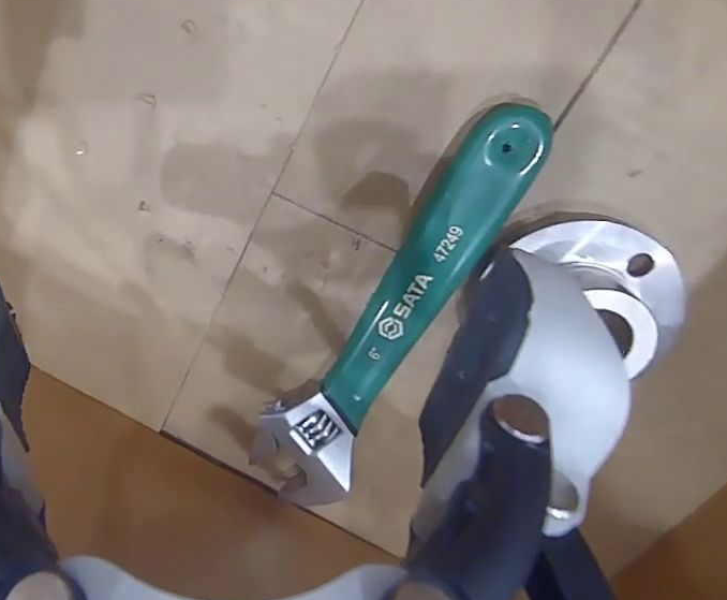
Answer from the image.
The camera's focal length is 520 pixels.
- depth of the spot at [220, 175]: 15.5 cm
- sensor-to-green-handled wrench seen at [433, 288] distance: 16.0 cm
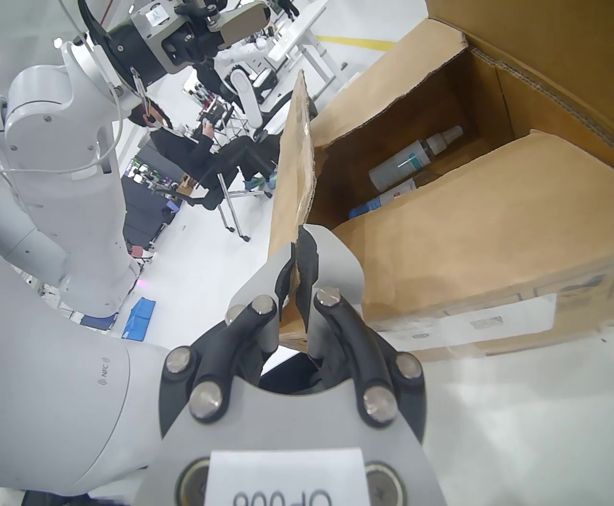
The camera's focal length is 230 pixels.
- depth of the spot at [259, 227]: 208.8 cm
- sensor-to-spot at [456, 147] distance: 28.5 cm
